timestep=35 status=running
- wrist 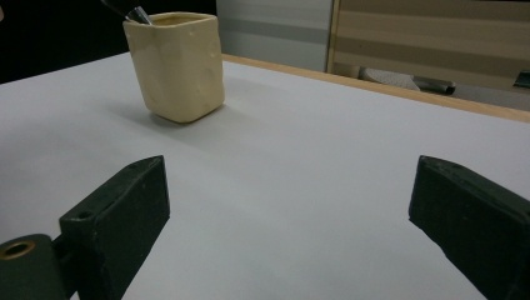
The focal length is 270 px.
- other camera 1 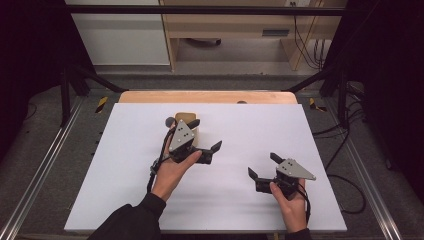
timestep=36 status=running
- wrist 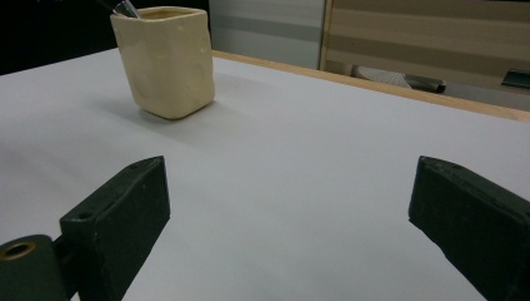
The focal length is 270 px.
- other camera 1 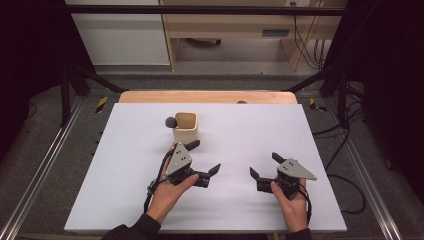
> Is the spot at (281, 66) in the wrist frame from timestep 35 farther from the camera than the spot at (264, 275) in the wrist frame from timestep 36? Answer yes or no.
Yes
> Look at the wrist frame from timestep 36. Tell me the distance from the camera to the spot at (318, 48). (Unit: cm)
About 144.2 cm
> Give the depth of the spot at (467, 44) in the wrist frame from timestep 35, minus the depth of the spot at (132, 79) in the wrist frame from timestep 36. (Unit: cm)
80.8 cm
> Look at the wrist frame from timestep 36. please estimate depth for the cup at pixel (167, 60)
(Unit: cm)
About 27.5 cm
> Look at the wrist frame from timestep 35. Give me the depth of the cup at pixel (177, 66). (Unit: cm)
About 27.9 cm
